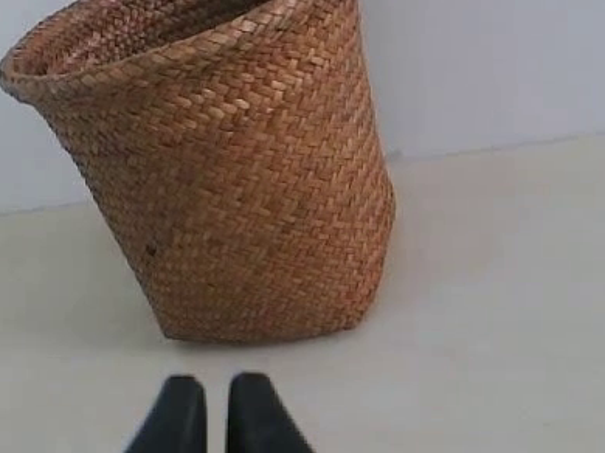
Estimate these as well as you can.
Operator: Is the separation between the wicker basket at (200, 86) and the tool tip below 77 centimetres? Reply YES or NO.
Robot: YES
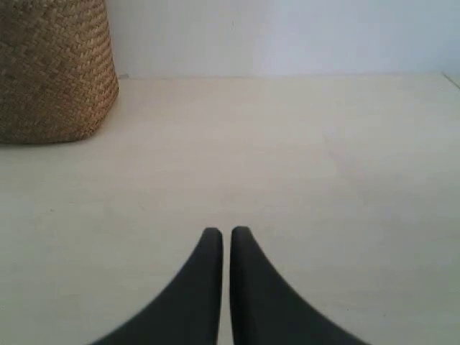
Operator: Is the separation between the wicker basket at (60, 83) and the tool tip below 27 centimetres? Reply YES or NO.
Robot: NO
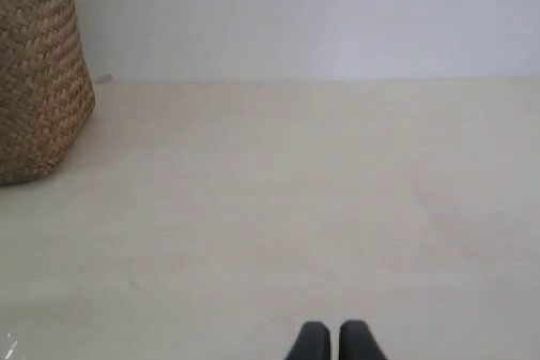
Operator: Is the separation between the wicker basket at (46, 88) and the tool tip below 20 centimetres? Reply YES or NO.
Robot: NO
